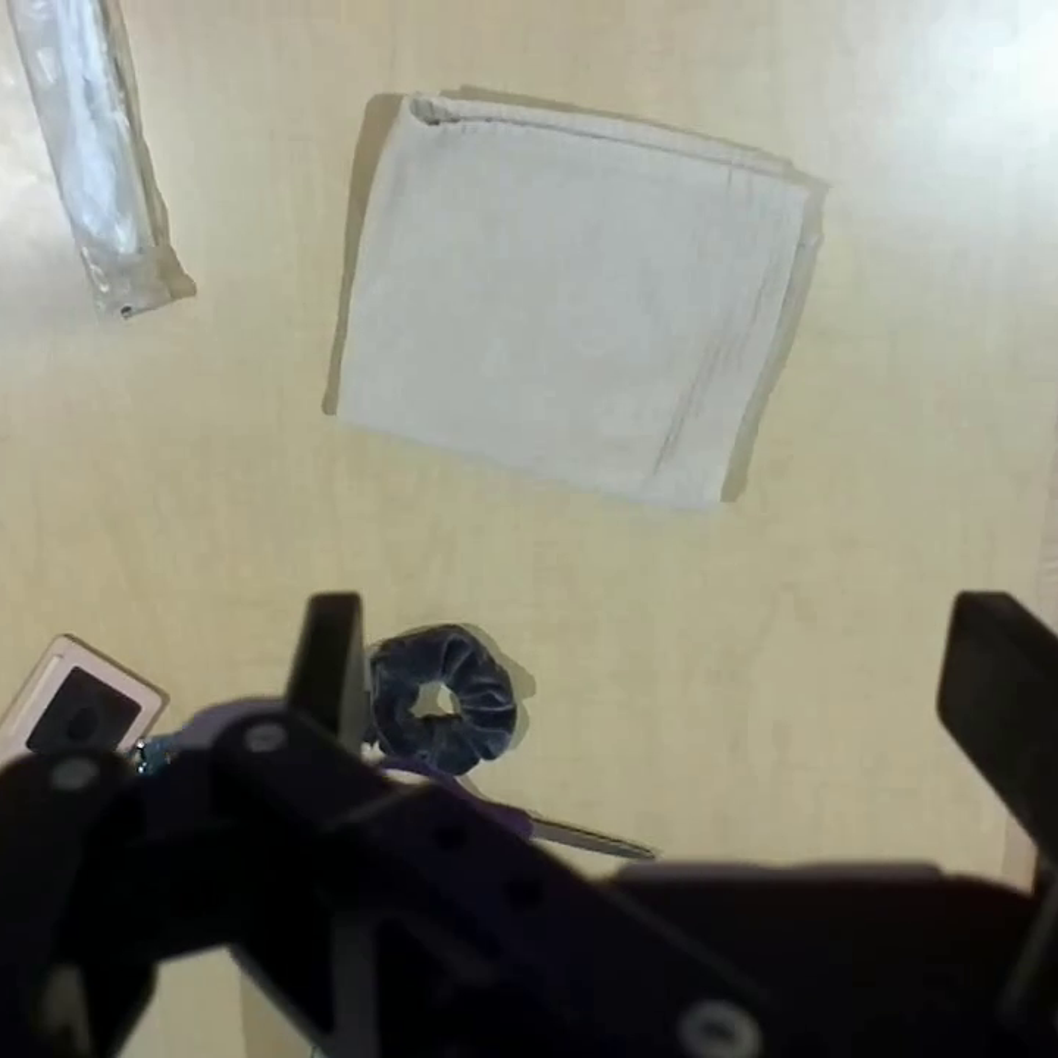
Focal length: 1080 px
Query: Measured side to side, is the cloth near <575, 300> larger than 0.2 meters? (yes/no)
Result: Yes
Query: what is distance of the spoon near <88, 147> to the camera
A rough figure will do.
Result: The range from the camera to the spoon near <88, 147> is 0.57 meters.
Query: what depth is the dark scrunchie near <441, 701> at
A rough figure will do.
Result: From the lens, the dark scrunchie near <441, 701> is about 0.69 meters away.
